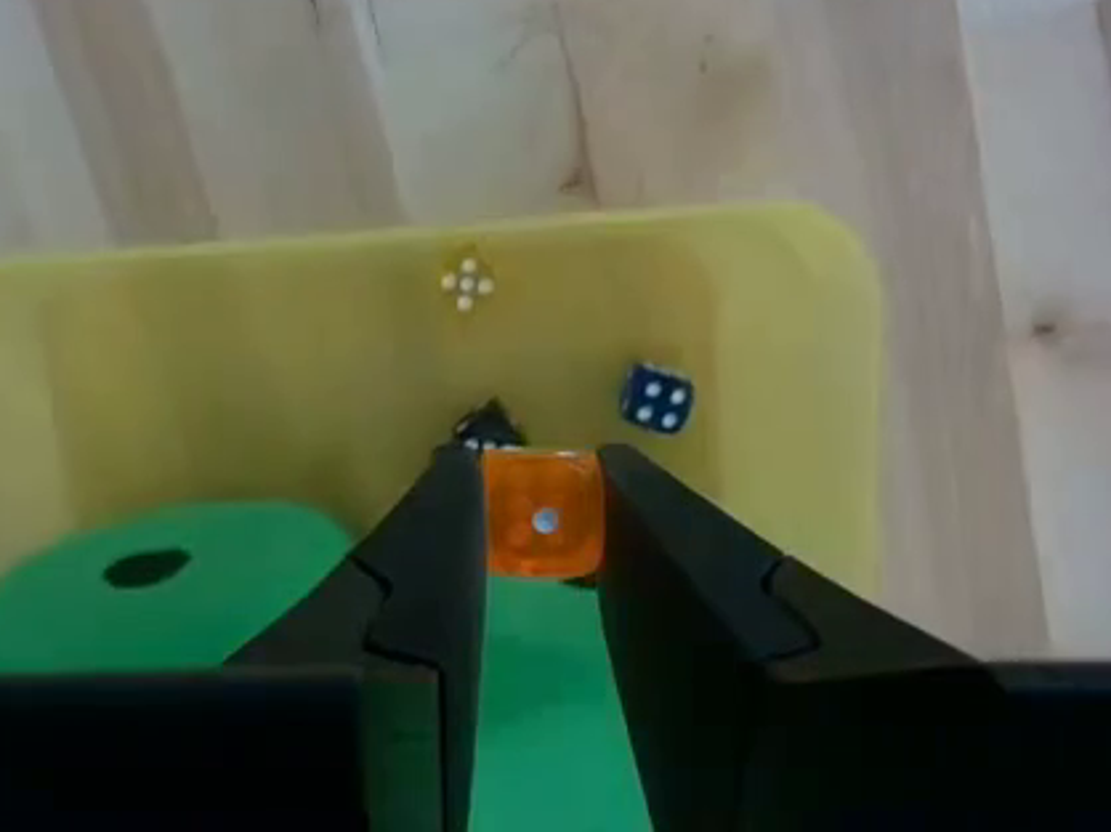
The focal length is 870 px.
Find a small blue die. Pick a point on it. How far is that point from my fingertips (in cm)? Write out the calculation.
Where the fingertips would meet: at (559, 496), depth: about 10.9 cm
Small blue die: at (657, 397), depth: about 21.0 cm
Forward = object depth - fingertip depth = 21.0 - 10.9 = 10.1 cm
Right of the fingertips: about 3.4 cm
Down from the fingertips: about -0.7 cm
Total distance = sqrt(forward^2 + right^2 + down^2) = sqrt(10.1^2 + 3.4^2 + (-0.7)^2) = 10.7 cm
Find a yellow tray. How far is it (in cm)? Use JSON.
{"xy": [49, 394], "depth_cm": 21.8}
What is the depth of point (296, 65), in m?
0.202
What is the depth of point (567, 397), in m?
0.215
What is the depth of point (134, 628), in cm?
16.2
